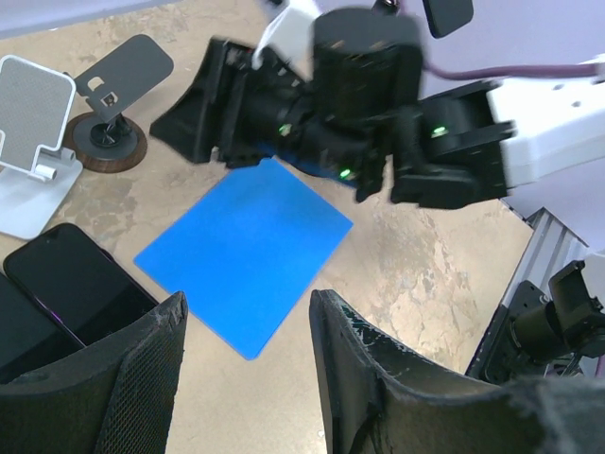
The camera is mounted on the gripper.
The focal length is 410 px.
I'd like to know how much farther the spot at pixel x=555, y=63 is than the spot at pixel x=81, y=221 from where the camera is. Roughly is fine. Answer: 0.22 m
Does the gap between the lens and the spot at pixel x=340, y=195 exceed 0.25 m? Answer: Yes
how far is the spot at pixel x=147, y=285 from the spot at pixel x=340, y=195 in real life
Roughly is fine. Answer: 0.29 m
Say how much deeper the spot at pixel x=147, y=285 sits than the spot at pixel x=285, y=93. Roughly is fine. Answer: 0.09 m
